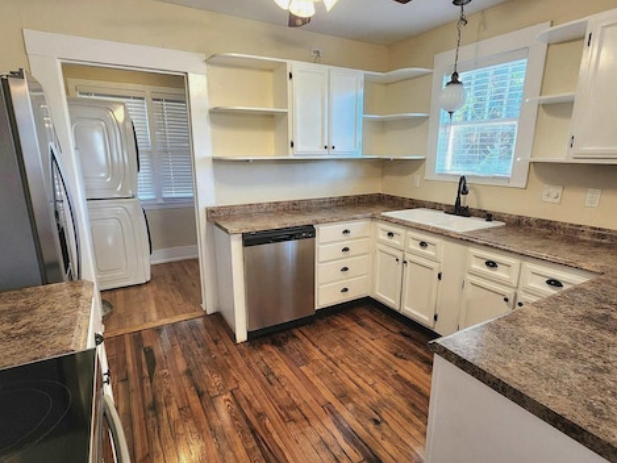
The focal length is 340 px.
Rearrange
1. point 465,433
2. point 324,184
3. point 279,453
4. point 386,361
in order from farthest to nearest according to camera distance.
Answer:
point 324,184
point 386,361
point 279,453
point 465,433

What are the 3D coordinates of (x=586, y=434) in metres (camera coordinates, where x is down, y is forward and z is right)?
(0.41, 0.67, 0.57)

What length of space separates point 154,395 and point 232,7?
9.04 ft

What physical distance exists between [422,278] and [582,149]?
4.22 feet

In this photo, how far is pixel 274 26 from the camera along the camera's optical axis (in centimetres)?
298

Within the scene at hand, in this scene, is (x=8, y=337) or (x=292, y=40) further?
(x=292, y=40)

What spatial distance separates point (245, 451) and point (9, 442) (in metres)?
1.29

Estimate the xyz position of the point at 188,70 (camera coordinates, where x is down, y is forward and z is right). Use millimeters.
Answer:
(-1238, 2701, -916)

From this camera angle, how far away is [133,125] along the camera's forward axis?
3879mm

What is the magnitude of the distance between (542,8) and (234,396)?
127 inches

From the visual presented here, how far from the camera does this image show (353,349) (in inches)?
102

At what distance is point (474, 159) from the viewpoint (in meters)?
2.88

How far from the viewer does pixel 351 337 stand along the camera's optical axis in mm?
2749

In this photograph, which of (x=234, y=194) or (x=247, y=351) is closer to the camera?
(x=247, y=351)

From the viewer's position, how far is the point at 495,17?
257 centimetres

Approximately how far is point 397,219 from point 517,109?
118 cm

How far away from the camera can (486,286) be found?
2.19 metres

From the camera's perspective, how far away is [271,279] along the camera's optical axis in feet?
8.81

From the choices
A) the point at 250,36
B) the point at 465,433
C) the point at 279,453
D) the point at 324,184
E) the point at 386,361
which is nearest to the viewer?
the point at 465,433

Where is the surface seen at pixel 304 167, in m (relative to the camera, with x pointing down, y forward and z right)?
(-0.61, 3.35, -0.03)

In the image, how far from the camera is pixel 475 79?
283cm

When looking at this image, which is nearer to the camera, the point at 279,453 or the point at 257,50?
the point at 279,453

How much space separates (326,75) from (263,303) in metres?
1.96
